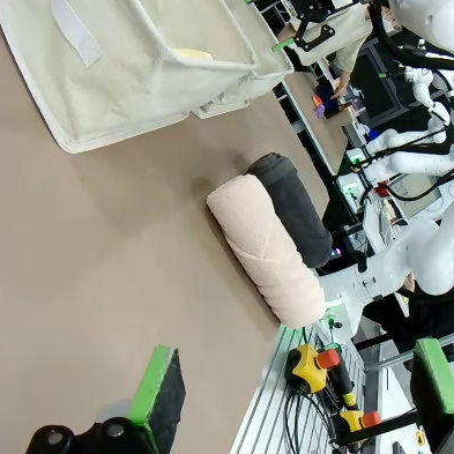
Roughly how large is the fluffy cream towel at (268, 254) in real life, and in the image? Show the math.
Real span ≈ 21.4 cm
Opposite edges: (227, 183), (309, 324)
Span in the image = √((309 − 227)² + (324 − 183)²) = 163 px
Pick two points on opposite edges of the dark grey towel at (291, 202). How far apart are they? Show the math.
Real span ≈ 20.6 cm
Opposite edges: (263, 156), (327, 260)
Span in the image = √((327 − 263)² + (260 − 156)²) = 122 px
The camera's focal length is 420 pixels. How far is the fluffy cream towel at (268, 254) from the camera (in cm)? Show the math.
Depth = focal length × real span ÷ span in the image = 420 × 21.4 ÷ 163 = 55.1 cm
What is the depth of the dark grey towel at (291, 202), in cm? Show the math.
Depth = focal length × real span ÷ span in the image = 420 × 20.6 ÷ 122 = 70.9 cm
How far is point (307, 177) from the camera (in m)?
1.072
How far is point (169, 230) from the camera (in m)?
0.437
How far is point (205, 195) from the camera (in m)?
0.539
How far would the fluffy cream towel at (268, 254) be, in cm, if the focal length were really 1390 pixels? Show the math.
Depth = focal length × real span ÷ span in the image = 1390 × 21.4 ÷ 163 = 182.5 cm
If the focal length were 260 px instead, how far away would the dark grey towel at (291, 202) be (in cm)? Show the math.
Depth = focal length × real span ÷ span in the image = 260 × 20.6 ÷ 122 = 43.9 cm
